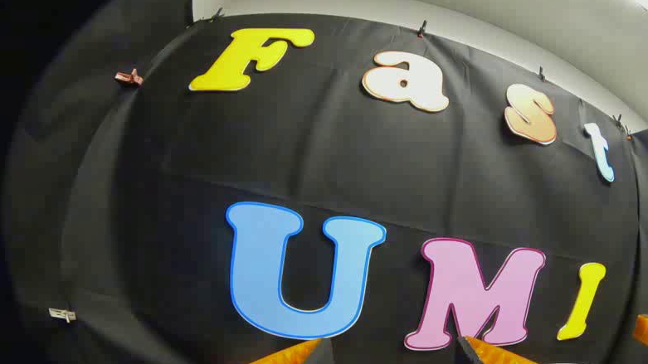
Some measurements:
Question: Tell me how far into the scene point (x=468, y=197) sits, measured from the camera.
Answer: About 52.6cm.

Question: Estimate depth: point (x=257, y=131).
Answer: About 59.0cm.

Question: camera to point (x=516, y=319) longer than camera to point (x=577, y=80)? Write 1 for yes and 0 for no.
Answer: 0

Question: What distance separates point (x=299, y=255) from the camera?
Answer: About 52.4cm.

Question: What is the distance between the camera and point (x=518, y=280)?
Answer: About 45.4cm.

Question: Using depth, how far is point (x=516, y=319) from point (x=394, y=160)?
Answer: About 54.0cm.

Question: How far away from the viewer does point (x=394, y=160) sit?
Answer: About 56.4cm.

